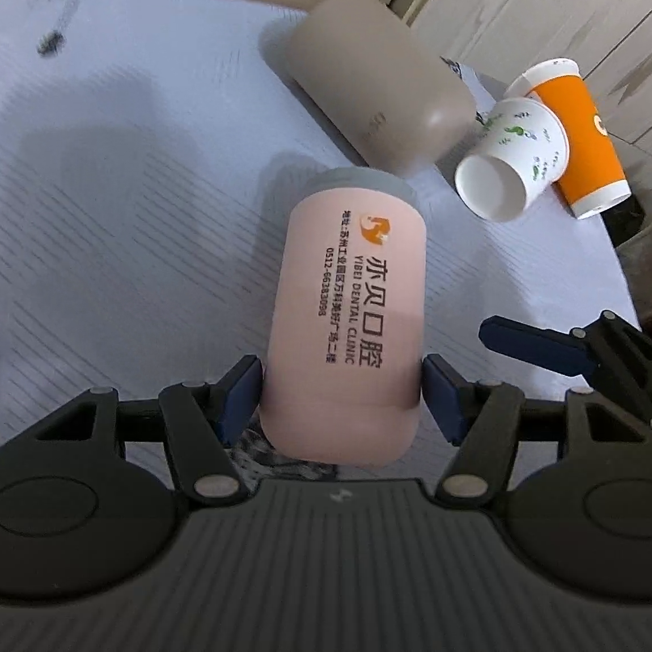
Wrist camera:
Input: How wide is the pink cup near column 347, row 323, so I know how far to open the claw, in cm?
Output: 5 centimeters, roughly.
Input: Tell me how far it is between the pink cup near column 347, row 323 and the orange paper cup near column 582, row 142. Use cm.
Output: I'd say 29 centimeters.
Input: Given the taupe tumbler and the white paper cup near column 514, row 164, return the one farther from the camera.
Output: It's the white paper cup.
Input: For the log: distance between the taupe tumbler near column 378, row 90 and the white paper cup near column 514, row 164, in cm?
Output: Around 10 centimeters.
